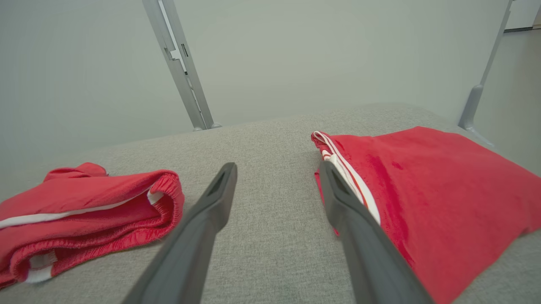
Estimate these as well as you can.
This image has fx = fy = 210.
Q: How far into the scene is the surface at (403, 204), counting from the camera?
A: 7.1 inches
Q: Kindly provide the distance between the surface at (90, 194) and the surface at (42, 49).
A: 28.1 inches
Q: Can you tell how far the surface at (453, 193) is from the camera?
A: 7.2 inches
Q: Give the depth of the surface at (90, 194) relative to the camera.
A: 7.7 inches
